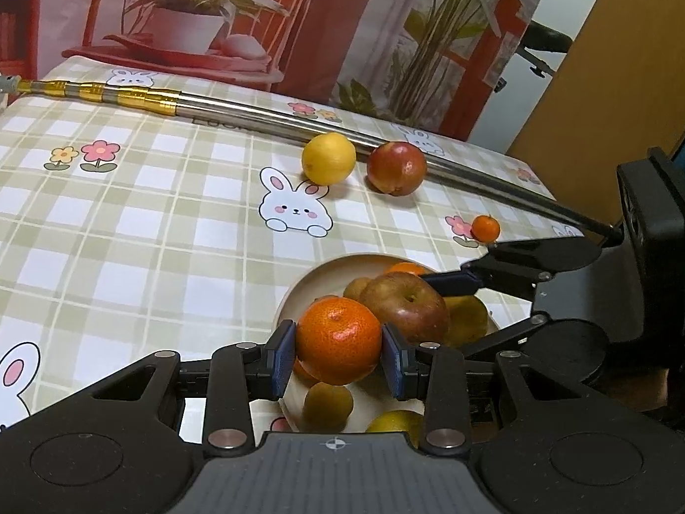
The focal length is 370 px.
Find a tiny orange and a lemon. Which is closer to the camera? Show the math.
Tiny orange: at (485, 228), depth ≈ 41.5 cm
Lemon: at (328, 157), depth ≈ 36.2 cm
Depths: 36.2 < 41.5
Closer to the camera: lemon
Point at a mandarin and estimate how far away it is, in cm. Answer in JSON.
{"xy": [338, 340], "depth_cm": 13.5}
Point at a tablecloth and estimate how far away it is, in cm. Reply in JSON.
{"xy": [120, 223], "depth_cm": 26.3}
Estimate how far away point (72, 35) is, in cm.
49.6
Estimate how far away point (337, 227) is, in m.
0.35
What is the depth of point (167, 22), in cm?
55.2
